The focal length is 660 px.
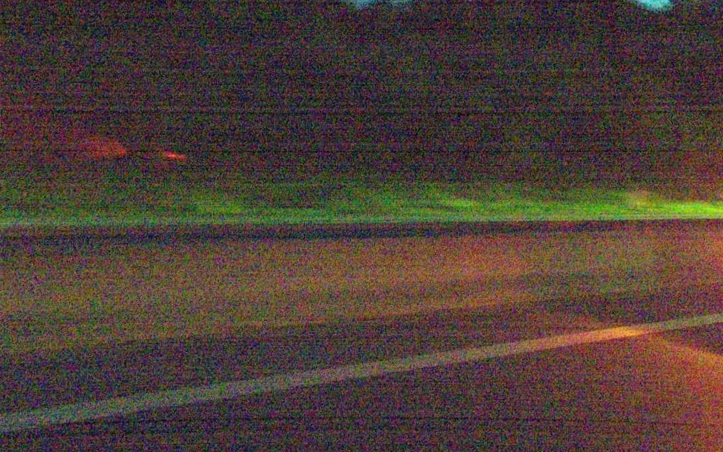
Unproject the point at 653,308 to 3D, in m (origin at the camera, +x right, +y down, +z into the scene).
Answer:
(1.97, 0.53, 4.41)

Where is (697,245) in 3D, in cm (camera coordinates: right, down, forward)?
(219, 12, 425)

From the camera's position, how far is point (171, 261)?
6206 millimetres

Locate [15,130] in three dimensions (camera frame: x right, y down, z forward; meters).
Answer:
(-14.32, -3.83, 27.35)

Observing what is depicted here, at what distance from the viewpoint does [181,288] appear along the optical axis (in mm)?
6252

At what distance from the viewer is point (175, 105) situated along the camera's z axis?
2916 centimetres

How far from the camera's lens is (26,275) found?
5619mm

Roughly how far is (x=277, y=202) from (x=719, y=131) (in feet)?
155

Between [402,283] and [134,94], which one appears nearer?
[402,283]

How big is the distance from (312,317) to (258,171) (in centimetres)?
2432

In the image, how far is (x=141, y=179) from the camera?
2730cm

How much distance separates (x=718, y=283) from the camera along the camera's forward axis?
3.46 metres

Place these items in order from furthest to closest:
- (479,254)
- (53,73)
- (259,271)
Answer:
(53,73), (479,254), (259,271)

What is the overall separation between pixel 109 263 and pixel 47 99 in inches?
1074

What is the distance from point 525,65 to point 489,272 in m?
50.0

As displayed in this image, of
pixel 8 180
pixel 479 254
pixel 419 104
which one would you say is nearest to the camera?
pixel 479 254

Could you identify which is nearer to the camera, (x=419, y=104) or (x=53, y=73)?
(x=53, y=73)

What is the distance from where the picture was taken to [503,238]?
8.21 metres

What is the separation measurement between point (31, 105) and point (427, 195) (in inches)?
743

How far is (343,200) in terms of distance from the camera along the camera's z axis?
99.9ft

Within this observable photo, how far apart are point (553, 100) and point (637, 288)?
38353 mm

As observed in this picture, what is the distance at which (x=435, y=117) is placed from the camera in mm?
34790

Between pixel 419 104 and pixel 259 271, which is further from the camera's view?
pixel 419 104
